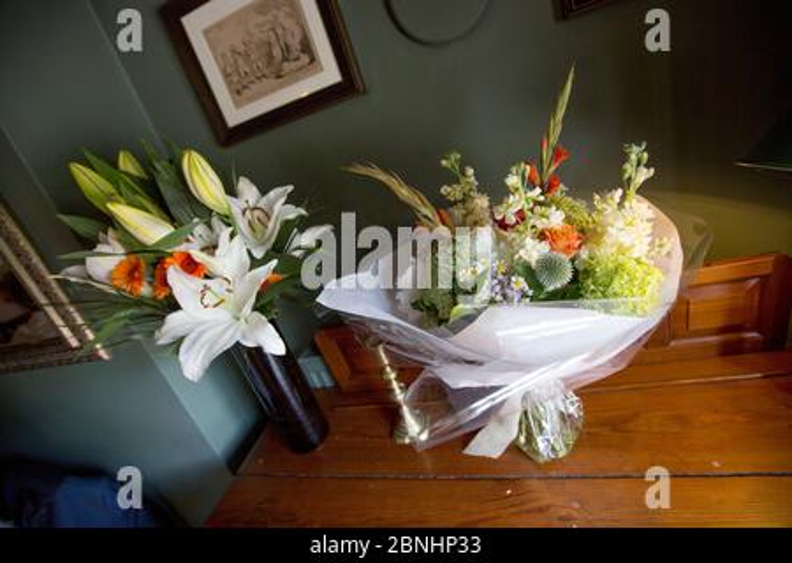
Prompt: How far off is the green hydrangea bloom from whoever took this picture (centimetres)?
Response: 53.9

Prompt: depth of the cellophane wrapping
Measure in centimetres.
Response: 58.4

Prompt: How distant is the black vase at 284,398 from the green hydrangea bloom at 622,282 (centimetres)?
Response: 56.0

